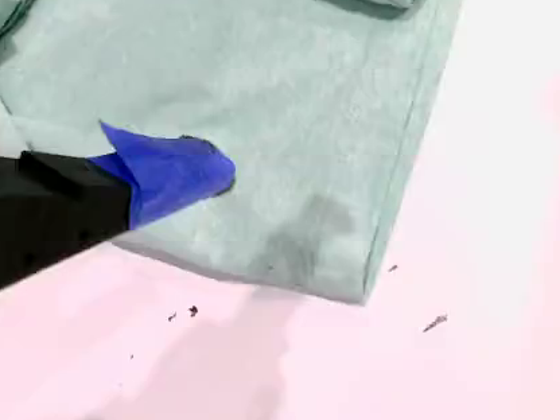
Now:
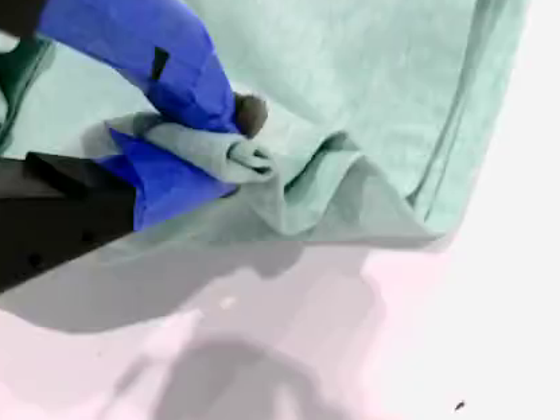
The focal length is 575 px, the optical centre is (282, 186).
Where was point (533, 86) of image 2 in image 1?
[470, 58]
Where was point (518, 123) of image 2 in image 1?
[457, 80]
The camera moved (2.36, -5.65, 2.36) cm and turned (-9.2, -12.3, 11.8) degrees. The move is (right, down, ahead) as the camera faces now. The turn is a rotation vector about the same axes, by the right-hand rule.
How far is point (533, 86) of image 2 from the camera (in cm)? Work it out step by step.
Same point in image 1: (470, 58)
Lens distortion: too large to triangulate
Depth by eye ≈ 12.0 cm
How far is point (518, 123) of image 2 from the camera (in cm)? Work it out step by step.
Same point in image 1: (457, 80)
Lens distortion: too large to triangulate
Depth by eye ≈ 12.0 cm
